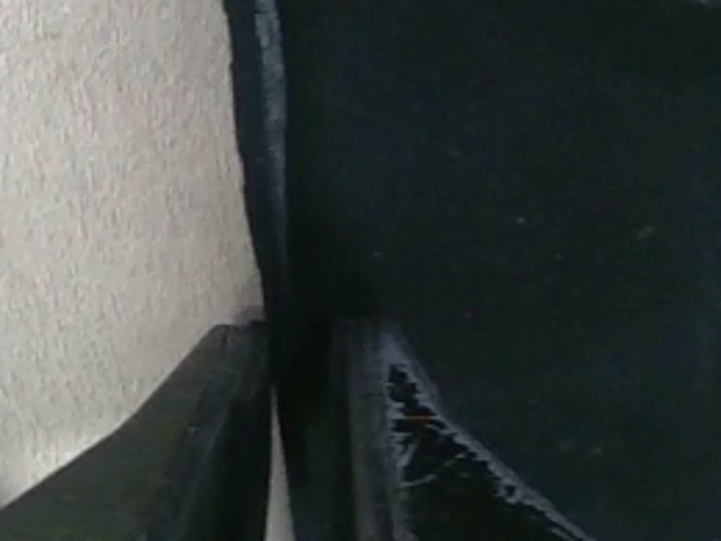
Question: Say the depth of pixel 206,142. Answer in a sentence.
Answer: Pixel 206,142 lies at roughly 14.2 centimetres from the camera.

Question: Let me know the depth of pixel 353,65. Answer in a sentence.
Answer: The camera is separated from pixel 353,65 by 13.8 centimetres.

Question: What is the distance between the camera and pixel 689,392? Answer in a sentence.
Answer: In camera coordinates, pixel 689,392 has a depth of 16.3 centimetres.

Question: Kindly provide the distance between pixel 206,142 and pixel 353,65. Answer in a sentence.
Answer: The Euclidean distance from pixel 206,142 to pixel 353,65 measures 2.0 centimetres.

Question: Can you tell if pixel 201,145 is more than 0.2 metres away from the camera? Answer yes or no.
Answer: no

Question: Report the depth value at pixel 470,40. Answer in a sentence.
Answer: Measured from the camera, pixel 470,40 is 13.8 centimetres away.

